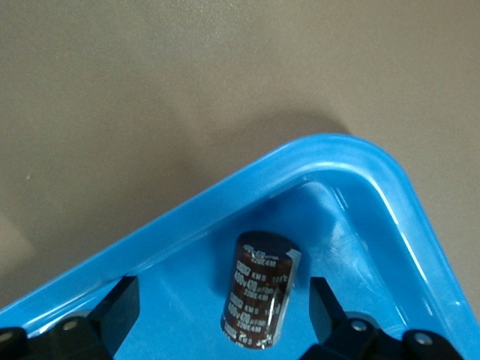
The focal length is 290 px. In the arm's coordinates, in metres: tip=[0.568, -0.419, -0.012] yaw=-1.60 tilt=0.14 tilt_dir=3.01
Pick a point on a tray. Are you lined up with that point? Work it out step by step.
Tray: pixel (225, 202)
Going straight down, the gripper lands at: (224, 293)
Error right in the image ≈ 0.005 m
Error up in the image ≈ 0.064 m
Image right, in the arm's axes = (cos(yaw), sin(yaw)) = (cos(-1.60), sin(-1.60)) = (-0.029, -1.000)
Image up, in the arm's axes = (-sin(yaw), cos(yaw)) = (1.000, -0.029)
Move = error right × image right + error up × image up = 0.005 × (-0.029, -1.000) + 0.064 × (1.000, -0.029) = (0.064, -0.007) m
Target = tip + move = (0.568, -0.419) + (0.064, -0.007) = (0.632, -0.426) m
Distance to move = √(0.064² + (-0.007)²) = 0.064 m
Lined up (within 0.02 m)? 0.064 ≥ 0.02, so no
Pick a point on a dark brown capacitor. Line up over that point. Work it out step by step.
Dark brown capacitor: pixel (259, 301)
Going straight down, the gripper lands at: (224, 293)
Error right in the image ≈ 0.018 m
Error up in the image ≈ 0.019 m, ignoring height (the point only appears below the landing spot because of the viewpoint)
Image right, in the arm's axes = (cos(yaw), sin(yaw)) = (cos(-1.60), sin(-1.60)) = (-0.029, -1.000)
Image up, in the arm's axes = (-sin(yaw), cos(yaw)) = (1.000, -0.029)
Move = error right × image right + error up × image up = 0.018 × (-0.029, -1.000) + 0.019 × (1.000, -0.029) = (0.018, -0.019) m
Target = tip + move = (0.568, -0.419) + (0.018, -0.019) = (0.586, -0.438) m
Distance to move = √(0.018² + (-0.019)²) = 0.026 m
Lined up already (within 0.02 m)? 0.026 ≥ 0.02, so no
